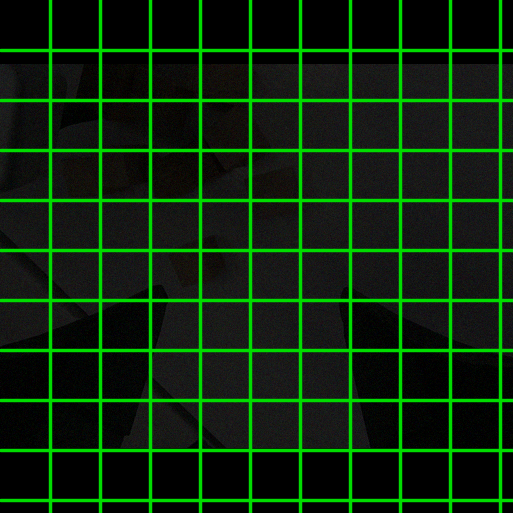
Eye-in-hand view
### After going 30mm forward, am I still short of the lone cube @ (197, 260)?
Yes

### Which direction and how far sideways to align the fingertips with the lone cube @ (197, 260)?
Left by 46mm

